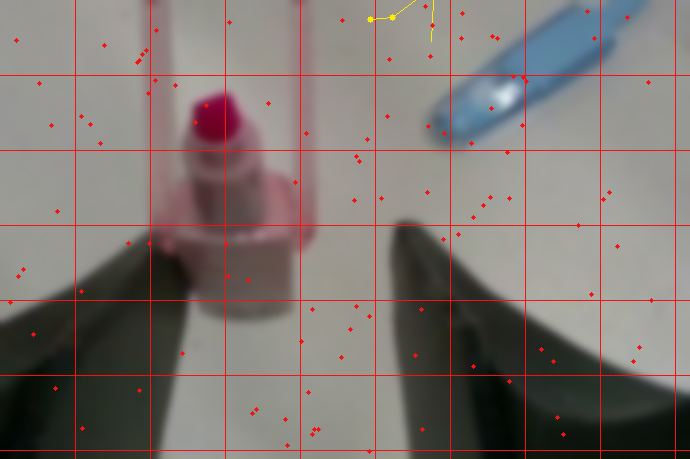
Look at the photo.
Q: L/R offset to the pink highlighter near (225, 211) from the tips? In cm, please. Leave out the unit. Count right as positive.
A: -0.8
